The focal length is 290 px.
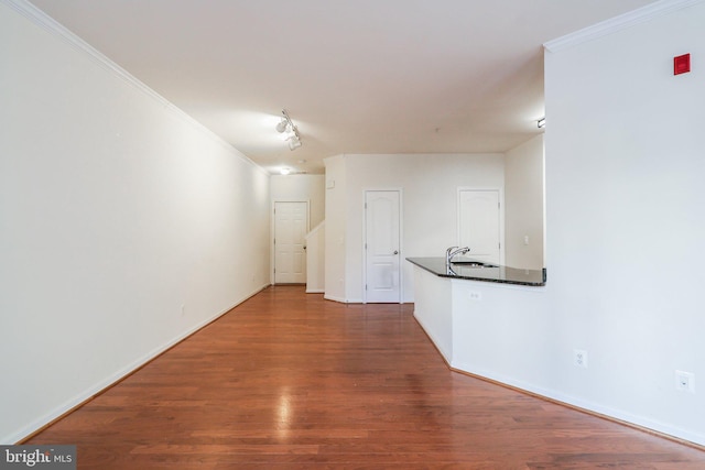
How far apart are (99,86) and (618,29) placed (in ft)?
12.6

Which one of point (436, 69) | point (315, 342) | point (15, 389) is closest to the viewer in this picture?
point (15, 389)

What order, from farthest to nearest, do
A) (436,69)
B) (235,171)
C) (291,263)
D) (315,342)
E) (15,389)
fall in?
(291,263)
(235,171)
(315,342)
(436,69)
(15,389)

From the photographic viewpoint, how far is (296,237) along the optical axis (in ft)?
24.0

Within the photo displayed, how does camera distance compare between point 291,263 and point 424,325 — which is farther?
point 291,263

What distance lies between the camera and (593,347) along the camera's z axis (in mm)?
2055

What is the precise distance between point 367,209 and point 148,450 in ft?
14.1

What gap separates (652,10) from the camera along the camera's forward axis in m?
1.84

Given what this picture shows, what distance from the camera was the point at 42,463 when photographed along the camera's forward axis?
5.19 ft

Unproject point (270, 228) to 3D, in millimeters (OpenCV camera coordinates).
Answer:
(-2039, -164, 7230)

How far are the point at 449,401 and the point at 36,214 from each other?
3.09m

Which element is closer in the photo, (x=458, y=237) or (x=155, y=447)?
(x=155, y=447)

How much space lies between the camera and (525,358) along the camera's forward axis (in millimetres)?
2357

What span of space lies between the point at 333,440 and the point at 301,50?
8.97ft

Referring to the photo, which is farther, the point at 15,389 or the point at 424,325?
the point at 424,325

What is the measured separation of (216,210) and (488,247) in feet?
15.3

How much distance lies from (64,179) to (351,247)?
3.92 metres

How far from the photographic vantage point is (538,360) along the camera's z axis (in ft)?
7.54

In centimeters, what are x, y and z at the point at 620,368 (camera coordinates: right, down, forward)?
(181, 90, 196)

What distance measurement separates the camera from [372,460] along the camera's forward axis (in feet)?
5.25

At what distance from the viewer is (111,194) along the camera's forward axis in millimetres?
2451

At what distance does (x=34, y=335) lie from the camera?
1.81 m

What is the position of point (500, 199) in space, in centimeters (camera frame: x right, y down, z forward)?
(271, -64, 532)
